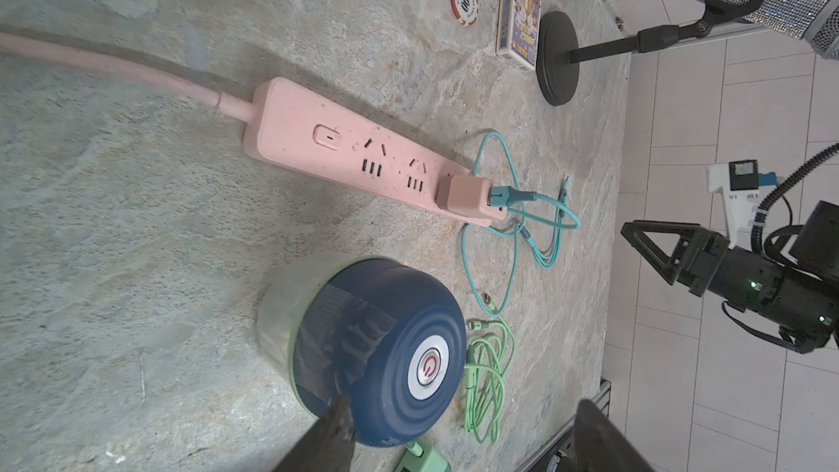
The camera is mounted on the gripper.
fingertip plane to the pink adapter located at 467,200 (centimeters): 18.0
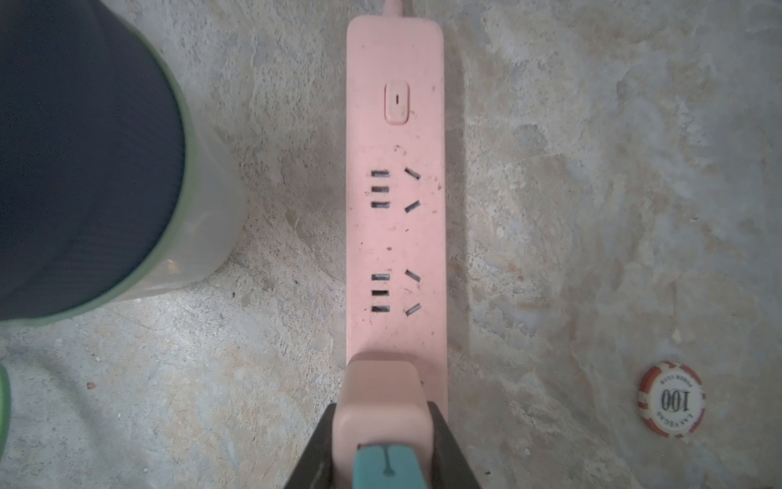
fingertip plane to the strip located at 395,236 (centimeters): 5.1
